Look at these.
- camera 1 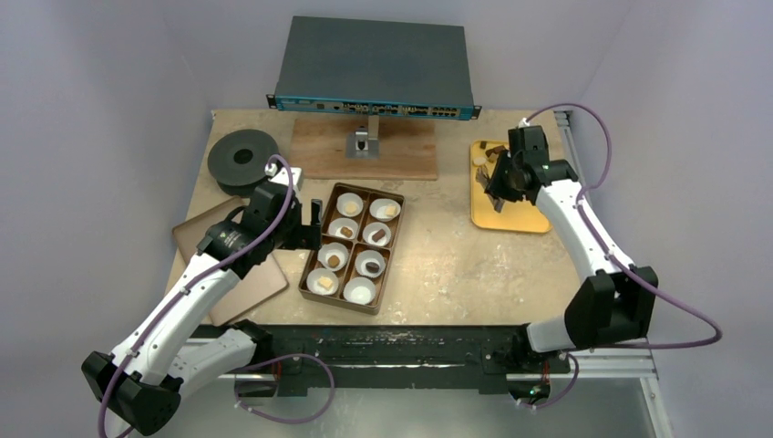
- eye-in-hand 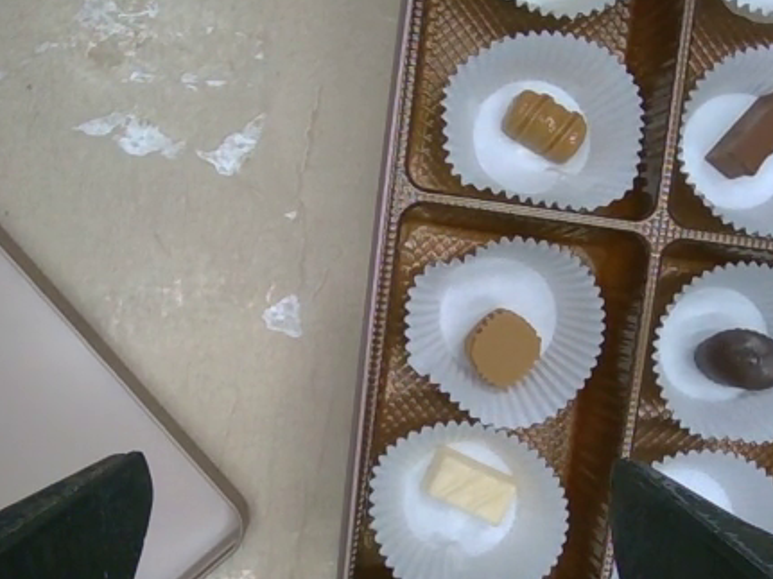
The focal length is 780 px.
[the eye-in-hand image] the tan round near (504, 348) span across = 29 mm
